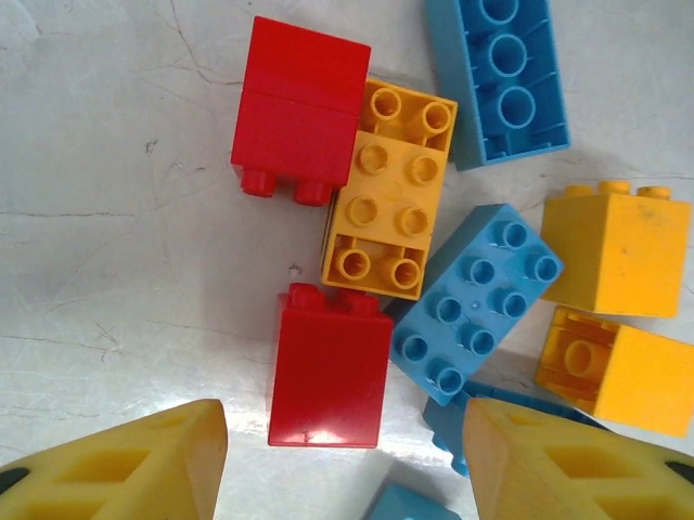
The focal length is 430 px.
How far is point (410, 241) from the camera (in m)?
0.132
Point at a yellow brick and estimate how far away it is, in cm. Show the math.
Location: (620, 243)
Edge pixels: (605, 313), (620, 181)
Size in pixels = sqrt((620 - 605)^2 + (313 - 181)^2) = 133 px
Physical size ≈ 4.3 cm
Distance from the camera = focal length * physical size / size in pixels = 430 * 4.3 / 133 = 13.9 cm
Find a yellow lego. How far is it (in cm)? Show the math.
Location: (376, 243)
Edge pixels: (367, 290), (408, 90)
Size in pixels = sqrt((408 - 367)^2 + (290 - 90)^2) = 204 px
Physical size ≈ 6.3 cm
Distance from the camera = focal length * physical size / size in pixels = 430 * 6.3 / 204 = 13.3 cm
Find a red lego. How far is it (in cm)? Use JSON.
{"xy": [333, 346], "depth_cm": 11.7}
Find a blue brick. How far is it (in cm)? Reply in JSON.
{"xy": [495, 54], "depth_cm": 13.6}
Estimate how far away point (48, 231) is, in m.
0.131
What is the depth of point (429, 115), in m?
0.132
